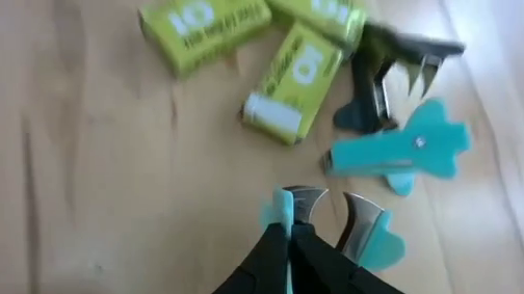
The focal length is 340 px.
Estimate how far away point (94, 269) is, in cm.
12.2
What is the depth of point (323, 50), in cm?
15.7
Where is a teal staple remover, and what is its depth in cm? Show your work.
Location: (394, 154)
Opposite edges: (356, 176), (466, 126)
Apparent span = √((466 - 356)² + (176 - 126)²) = 121 px
True span ≈ 4.9 cm
Depth = focal length · true span / apparent span = 340 · 4.9 / 121 = 13.8 cm
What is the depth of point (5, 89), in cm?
12.8
